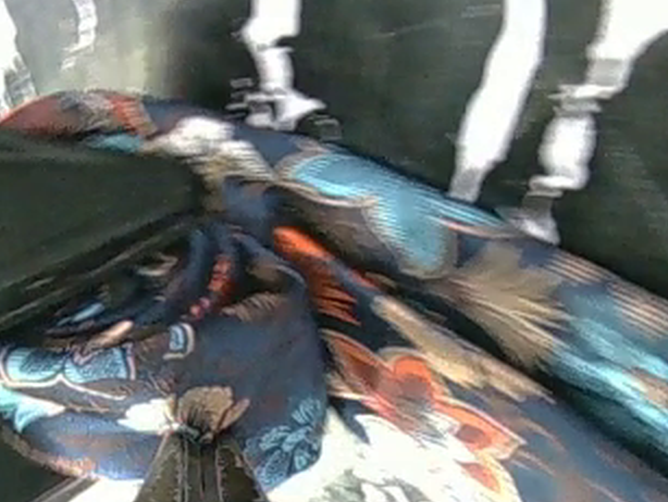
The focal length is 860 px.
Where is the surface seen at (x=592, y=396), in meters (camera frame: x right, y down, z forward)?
(0.033, 0.019, 0.112)

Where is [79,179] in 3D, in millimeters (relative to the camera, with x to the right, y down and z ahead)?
(-42, -12, 139)

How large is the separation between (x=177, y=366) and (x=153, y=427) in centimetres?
1.1

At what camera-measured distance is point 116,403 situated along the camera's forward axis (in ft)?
0.43

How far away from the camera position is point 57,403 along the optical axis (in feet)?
0.44

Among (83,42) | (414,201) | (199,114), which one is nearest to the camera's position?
(414,201)

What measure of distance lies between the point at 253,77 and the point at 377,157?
0.081 ft

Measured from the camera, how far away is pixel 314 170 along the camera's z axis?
13.0 centimetres

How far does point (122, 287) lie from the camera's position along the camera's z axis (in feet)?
0.46

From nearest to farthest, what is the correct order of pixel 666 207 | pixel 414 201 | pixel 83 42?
pixel 666 207, pixel 414 201, pixel 83 42

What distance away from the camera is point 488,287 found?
115mm

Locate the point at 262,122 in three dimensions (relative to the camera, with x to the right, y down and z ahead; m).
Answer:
(-0.012, -0.020, 0.138)

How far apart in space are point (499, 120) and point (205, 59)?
0.182 ft

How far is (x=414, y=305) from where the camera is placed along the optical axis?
0.422 ft

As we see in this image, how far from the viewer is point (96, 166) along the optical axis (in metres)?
0.14

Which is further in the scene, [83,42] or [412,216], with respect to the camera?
[83,42]

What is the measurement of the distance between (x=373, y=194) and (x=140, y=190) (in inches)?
1.56

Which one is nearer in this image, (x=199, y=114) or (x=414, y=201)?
(x=414, y=201)

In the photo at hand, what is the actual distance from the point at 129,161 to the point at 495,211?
0.06m

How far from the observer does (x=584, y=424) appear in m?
0.12

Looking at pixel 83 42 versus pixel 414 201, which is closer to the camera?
pixel 414 201

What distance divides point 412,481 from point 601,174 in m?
0.09

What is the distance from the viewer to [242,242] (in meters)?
0.15
